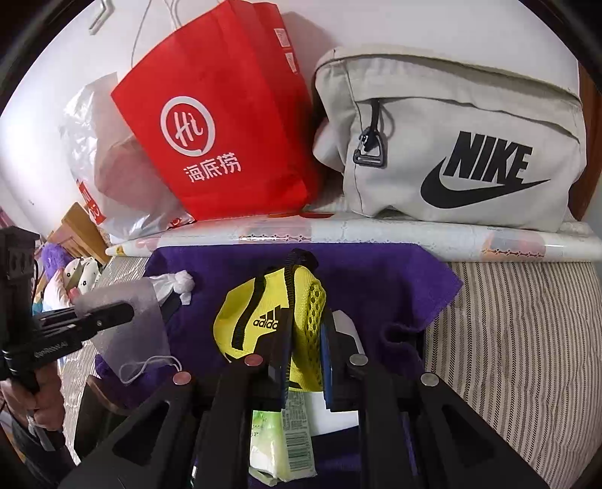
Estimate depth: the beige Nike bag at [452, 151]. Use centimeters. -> around 15.0 cm
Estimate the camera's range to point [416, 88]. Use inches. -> around 5.5 in
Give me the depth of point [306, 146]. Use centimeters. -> around 25.0 cm
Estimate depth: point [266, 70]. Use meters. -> around 0.170 m
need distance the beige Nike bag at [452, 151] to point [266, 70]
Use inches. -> around 7.3 in
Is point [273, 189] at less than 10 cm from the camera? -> no
